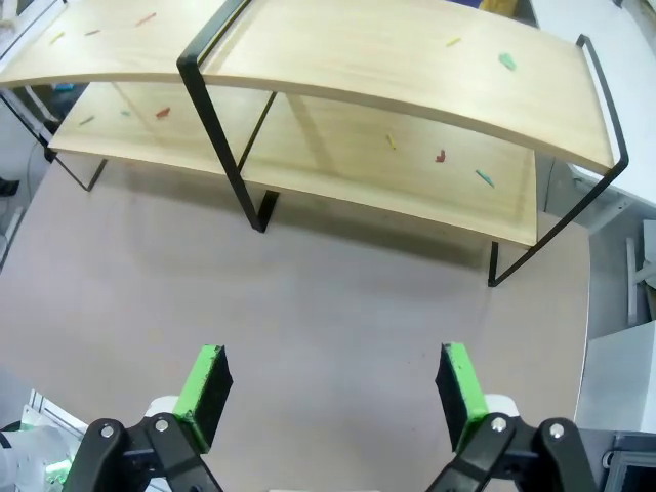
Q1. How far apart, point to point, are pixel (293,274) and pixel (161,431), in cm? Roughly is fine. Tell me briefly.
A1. 51 cm

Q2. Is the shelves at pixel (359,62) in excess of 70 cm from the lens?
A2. No.

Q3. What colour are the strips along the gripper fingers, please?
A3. Bright green

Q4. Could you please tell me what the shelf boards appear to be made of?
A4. Light-coloured wood

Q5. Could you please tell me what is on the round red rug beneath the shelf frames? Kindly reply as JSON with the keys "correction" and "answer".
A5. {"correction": "The surface beneath the shelf frames is not red; it is a plain, pale pinkish-beige.", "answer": "The legs of the shelf frames rest on it."}

